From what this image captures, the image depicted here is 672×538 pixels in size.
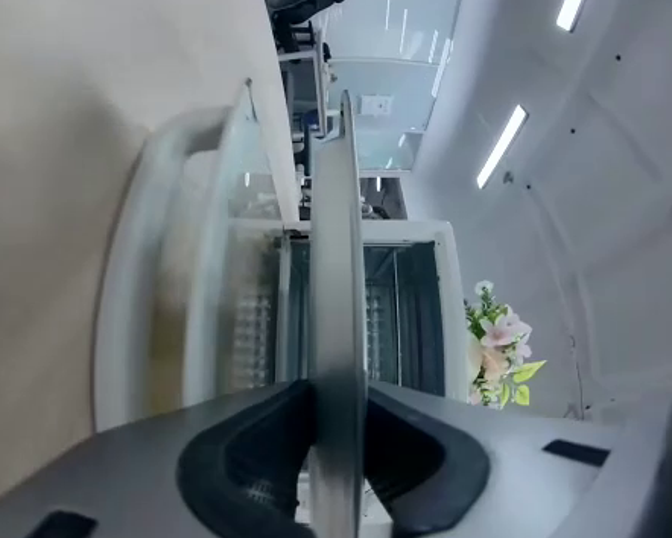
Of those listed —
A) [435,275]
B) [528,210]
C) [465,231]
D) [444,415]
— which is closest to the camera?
[444,415]

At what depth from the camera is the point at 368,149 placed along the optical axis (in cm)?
400.2

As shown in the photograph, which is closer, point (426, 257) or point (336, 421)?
point (336, 421)

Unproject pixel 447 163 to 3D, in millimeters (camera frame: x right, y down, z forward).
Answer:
(2203, -2072, 4082)

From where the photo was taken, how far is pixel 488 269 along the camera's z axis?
3.519 metres

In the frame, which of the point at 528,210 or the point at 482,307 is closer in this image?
the point at 482,307

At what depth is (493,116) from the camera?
2844mm

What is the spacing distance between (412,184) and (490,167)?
180.2 cm

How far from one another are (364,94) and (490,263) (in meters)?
3.389

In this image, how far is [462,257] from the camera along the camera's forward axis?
3.689 meters

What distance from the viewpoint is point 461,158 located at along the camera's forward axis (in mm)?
3818

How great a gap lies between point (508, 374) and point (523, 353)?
4.5cm

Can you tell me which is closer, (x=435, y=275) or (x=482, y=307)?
(x=435, y=275)

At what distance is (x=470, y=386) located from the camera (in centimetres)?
35.5

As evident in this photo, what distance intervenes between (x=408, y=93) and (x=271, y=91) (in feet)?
12.261

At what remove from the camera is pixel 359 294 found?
92 mm

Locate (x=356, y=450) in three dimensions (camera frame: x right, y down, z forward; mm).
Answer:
(9, 73, 78)

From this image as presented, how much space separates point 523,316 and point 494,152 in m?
2.396

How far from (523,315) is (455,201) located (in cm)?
235.8

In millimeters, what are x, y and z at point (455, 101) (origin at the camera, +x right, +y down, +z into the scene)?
(1905, -2648, 2964)

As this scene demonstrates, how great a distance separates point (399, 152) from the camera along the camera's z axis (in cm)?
406.2

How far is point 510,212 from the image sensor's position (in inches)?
126.67

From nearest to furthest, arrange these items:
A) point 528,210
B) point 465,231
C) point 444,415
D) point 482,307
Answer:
point 444,415
point 482,307
point 528,210
point 465,231
